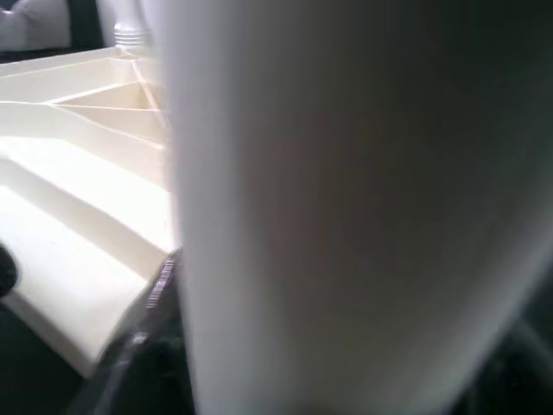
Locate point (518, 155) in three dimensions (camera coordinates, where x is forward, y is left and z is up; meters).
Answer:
(0.067, -0.047, 0.009)

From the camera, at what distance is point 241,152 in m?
0.071

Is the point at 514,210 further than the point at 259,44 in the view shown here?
Yes

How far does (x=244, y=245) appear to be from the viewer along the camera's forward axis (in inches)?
3.05

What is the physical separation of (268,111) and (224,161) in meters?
0.013

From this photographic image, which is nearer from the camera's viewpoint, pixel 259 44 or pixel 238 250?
pixel 259 44

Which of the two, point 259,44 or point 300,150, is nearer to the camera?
point 259,44

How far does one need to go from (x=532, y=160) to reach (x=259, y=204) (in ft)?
0.180

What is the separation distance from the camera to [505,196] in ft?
0.229

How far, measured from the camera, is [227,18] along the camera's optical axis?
0.067m

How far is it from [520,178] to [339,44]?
0.045 meters

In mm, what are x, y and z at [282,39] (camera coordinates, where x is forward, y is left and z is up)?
(67, -1, 31)

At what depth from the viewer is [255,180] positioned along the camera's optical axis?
7.3 cm

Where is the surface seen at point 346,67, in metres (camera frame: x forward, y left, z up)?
(0.065, -0.013, 0.025)

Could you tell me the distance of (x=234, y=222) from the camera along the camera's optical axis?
0.076m

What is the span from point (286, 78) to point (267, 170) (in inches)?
0.73

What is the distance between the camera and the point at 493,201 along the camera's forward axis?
69 millimetres

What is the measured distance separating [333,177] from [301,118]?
0.013 meters

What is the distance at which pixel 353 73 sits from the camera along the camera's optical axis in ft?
0.212

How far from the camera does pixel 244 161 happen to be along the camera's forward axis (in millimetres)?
73

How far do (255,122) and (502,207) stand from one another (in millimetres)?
53
